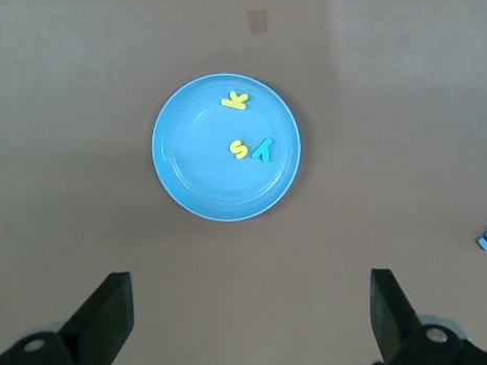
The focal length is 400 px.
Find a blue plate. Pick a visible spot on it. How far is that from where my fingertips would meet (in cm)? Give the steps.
Where the fingertips would meet: at (253, 278), depth ≈ 16.4 cm
Blue plate: at (219, 186), depth ≈ 56.1 cm
Forward = object depth - fingertip depth = 56.1 - 16.4 = 39.7 cm
Right of the fingertips ≈ -7.3 cm
Down from the fingertips ≈ 2.2 cm
Total distance = √(forward² + right² + down²) = √(39.7² + (-7.3)² + 2.2²) = 40.4 cm
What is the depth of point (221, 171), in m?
0.560
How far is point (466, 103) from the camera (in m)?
0.546
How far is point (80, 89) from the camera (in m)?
0.560
